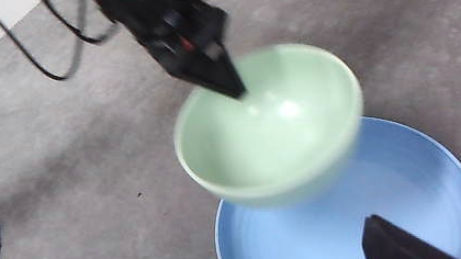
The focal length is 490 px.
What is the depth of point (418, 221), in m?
0.38
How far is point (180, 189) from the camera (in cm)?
49.3
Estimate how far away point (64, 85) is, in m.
0.70
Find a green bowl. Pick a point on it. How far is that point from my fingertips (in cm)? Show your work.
Where the fingertips would meet: pixel (185, 232), depth ≈ 12.3 cm
Green bowl: pixel (268, 147), depth ≈ 40.0 cm
Forward = object depth − fingertip depth = 40.0 − 12.3 = 27.7 cm
Right of the fingertips ≈ 7.0 cm
Down from the fingertips ≈ -0.2 cm
Distance = √(forward² + right² + down²) = √(27.7² + 7.0² + (-0.2)²) = 28.6 cm
